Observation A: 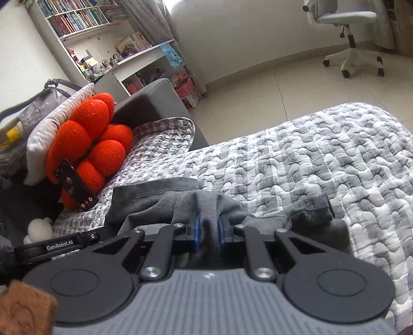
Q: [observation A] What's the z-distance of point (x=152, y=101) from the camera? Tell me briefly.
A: Maybe 59.3 centimetres.
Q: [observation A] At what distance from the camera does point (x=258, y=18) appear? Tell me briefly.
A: Roughly 134.3 centimetres.
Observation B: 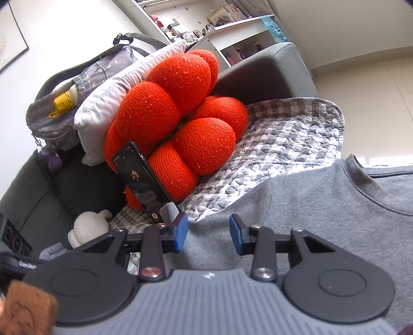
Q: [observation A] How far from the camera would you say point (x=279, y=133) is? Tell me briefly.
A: Somewhere near 28.9 centimetres.
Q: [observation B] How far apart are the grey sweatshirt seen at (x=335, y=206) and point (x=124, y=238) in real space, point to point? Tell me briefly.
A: Close to 16.4 centimetres.
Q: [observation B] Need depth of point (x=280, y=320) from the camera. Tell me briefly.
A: I'd estimate 3.5 centimetres.
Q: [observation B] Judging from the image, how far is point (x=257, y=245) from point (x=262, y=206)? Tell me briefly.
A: roughly 12.3 centimetres
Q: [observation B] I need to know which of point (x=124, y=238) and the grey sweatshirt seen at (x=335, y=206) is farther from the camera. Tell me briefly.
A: Farther: the grey sweatshirt seen at (x=335, y=206)
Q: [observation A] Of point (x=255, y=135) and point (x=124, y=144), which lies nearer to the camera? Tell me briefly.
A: Point (x=255, y=135), I think.
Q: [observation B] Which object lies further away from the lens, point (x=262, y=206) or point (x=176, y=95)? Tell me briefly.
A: Point (x=176, y=95) is further away.
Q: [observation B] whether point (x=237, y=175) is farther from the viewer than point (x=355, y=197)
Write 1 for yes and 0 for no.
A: 1
